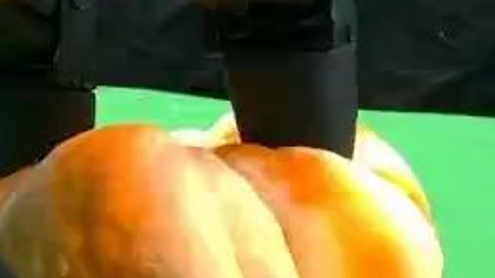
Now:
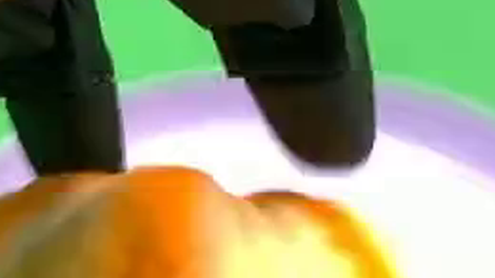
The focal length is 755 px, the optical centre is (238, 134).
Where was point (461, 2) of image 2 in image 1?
out of view
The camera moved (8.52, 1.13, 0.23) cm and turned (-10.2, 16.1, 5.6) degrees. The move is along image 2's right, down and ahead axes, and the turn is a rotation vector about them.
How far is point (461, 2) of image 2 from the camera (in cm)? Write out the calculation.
In image 1: out of view, so can't triangulate
Depth by eye ≈ 41.0 cm
